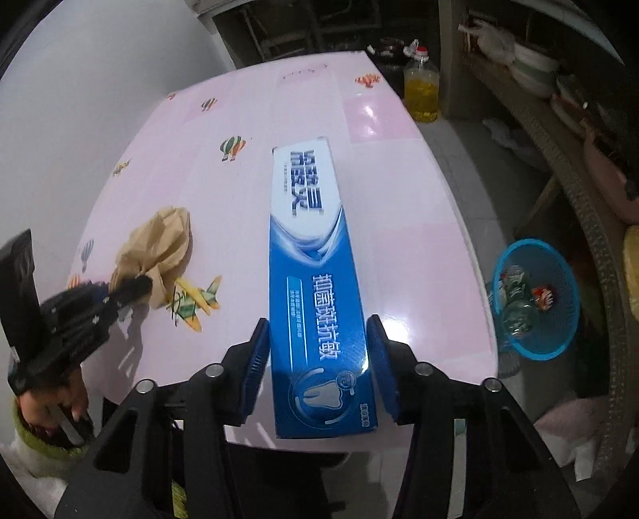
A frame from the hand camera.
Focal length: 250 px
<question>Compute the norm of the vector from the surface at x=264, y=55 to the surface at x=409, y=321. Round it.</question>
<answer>~169 cm</answer>
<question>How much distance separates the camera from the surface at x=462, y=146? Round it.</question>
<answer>The surface at x=462, y=146 sits about 77 cm away.</answer>
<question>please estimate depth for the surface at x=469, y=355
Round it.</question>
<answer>Approximately 12 cm.</answer>
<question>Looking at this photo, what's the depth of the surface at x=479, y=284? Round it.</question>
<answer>The camera is 14 cm from the surface at x=479, y=284.</answer>
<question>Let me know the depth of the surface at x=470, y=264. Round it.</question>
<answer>I'd say 14 cm.</answer>
